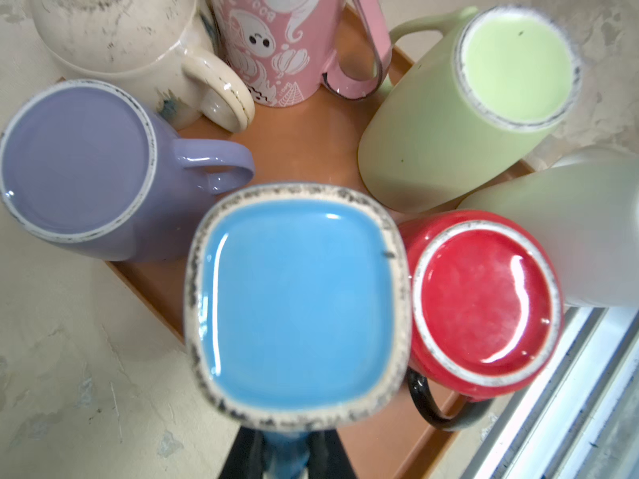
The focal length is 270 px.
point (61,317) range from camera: 178 mm.
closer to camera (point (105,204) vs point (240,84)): Point (105,204).
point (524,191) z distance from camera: 176 mm.
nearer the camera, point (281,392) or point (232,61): Point (281,392).
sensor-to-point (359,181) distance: 221 mm.
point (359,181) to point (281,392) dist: 180 mm.
